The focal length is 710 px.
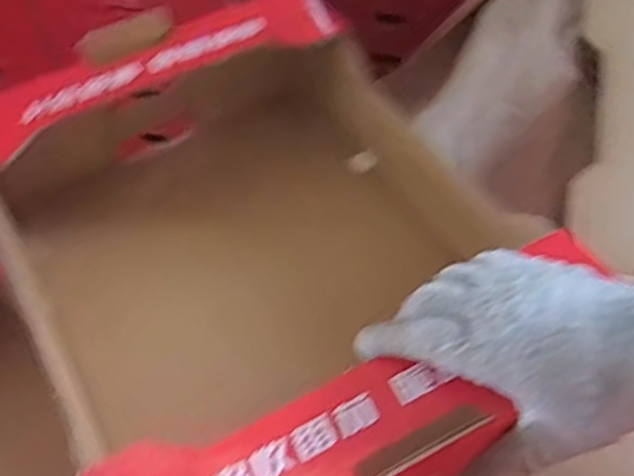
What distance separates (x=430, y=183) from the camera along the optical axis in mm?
518

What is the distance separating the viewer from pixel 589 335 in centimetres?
31.3

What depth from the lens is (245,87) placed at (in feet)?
2.015

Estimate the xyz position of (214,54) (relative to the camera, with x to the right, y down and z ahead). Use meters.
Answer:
(-0.077, -0.135, 0.538)

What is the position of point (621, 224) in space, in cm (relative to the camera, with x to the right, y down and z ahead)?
(25.5, -0.9, 61.3)

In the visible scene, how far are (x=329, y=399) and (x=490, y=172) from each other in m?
0.543

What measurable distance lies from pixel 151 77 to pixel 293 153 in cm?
15.2

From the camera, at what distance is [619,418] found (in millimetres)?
306

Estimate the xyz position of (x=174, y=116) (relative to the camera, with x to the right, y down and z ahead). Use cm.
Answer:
(-12.4, -10.3, 61.6)

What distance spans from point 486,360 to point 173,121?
0.392 meters

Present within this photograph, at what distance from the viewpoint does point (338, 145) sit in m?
0.610

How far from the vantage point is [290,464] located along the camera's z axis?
320 millimetres

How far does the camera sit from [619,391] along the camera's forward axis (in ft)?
1.001

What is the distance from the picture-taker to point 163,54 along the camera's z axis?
524 millimetres

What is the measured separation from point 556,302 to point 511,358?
3.4 cm

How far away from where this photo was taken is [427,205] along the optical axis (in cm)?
53.0
